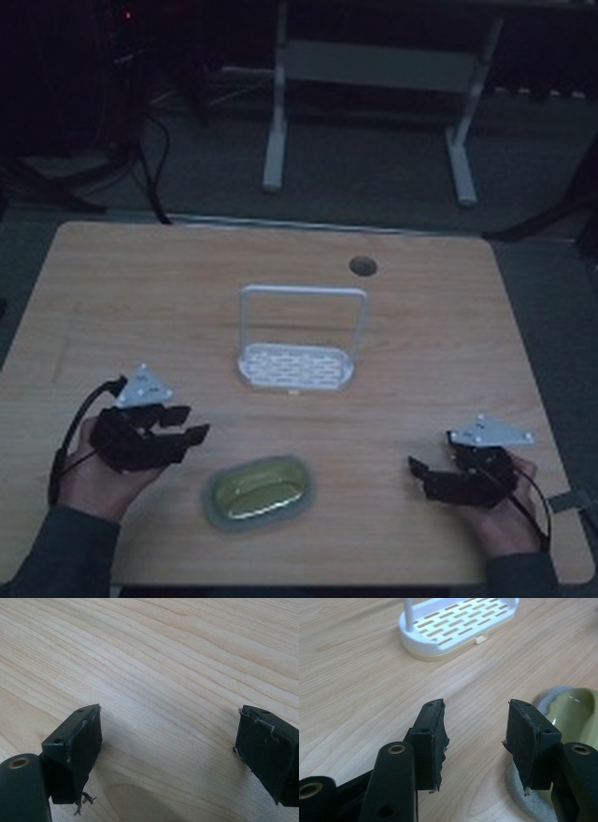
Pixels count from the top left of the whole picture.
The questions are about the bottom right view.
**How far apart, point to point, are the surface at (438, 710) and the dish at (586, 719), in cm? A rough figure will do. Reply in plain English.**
Straight-line distance, the surface at (438, 710) to the dish at (586, 719): 13 centimetres.

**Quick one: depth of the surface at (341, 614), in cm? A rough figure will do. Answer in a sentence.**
From the lens, the surface at (341, 614) is about 26 centimetres away.

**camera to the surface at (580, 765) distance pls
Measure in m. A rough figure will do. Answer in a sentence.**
The surface at (580, 765) sits 0.06 metres from the camera.

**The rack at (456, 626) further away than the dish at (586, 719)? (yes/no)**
Yes

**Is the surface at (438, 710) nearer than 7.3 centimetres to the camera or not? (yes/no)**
No

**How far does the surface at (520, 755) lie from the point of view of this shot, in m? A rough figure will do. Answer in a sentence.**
Measured from the camera, the surface at (520, 755) is 0.09 metres away.

